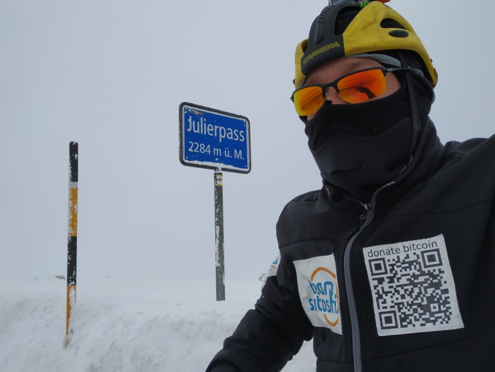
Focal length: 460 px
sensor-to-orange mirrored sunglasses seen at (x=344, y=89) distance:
61 centimeters
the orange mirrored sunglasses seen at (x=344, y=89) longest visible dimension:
16 centimeters
